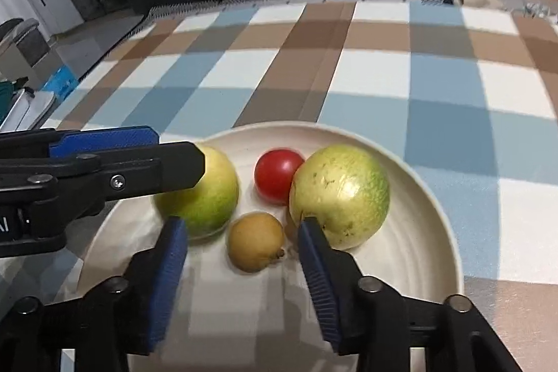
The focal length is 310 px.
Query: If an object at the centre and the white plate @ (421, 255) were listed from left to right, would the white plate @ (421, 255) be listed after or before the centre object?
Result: After
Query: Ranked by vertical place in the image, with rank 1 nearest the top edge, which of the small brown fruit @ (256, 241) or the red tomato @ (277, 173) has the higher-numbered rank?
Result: The small brown fruit
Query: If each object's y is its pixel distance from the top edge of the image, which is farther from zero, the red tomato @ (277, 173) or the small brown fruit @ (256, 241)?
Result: The small brown fruit
